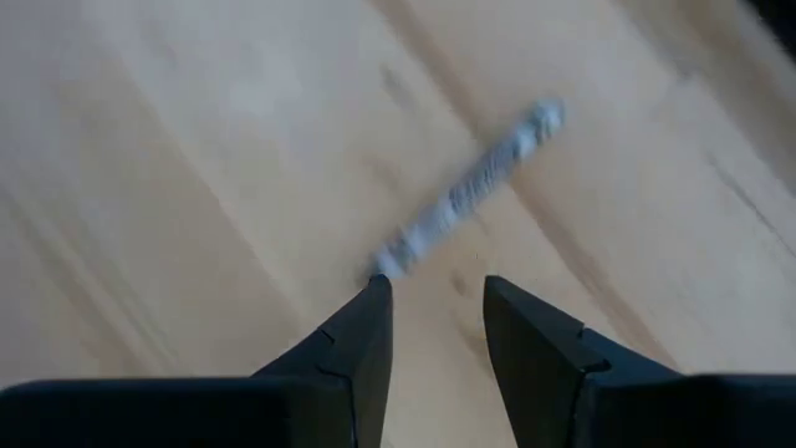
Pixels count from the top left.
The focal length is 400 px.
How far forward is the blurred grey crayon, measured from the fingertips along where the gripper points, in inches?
~1.4 in
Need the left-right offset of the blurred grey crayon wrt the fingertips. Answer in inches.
right by 0.5 in
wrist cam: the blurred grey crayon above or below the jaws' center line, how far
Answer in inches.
up by 0.5 in
